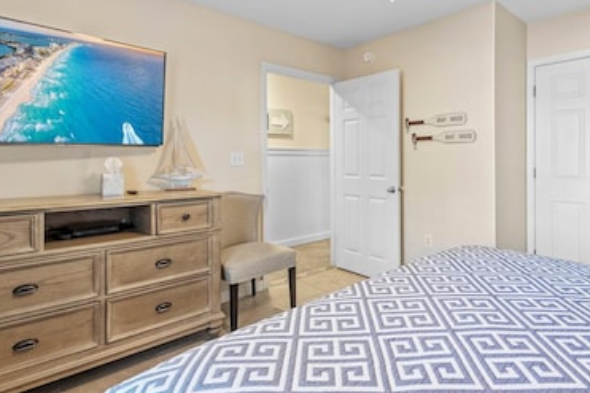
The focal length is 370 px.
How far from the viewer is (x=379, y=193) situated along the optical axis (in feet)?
11.5

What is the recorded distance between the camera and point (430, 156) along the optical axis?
121 inches

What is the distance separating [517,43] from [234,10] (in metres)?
2.41

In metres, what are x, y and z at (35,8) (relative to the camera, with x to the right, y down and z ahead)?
(-1.50, -1.14, 2.38)

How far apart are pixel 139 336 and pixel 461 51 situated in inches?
118

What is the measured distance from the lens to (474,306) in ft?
3.75

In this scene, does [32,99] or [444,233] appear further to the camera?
[444,233]

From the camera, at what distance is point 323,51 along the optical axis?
3699mm

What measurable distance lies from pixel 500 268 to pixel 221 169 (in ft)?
7.50

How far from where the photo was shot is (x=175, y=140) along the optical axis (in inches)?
112

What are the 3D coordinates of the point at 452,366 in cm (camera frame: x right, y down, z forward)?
(38, 40, 85)

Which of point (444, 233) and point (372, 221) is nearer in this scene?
point (444, 233)

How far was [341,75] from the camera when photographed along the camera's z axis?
3.86 metres

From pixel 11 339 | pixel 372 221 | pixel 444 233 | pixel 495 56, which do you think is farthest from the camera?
pixel 372 221

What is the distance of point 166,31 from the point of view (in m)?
2.80

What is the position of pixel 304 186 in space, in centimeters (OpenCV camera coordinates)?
(20, -16, 522)

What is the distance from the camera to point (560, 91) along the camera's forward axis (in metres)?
2.70

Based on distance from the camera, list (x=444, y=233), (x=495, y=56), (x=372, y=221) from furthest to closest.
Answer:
1. (x=372, y=221)
2. (x=444, y=233)
3. (x=495, y=56)

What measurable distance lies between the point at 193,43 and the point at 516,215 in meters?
3.01

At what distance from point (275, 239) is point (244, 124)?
2023 mm

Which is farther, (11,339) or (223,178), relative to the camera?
(223,178)

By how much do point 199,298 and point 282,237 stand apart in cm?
253

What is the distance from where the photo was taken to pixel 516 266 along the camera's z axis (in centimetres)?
150
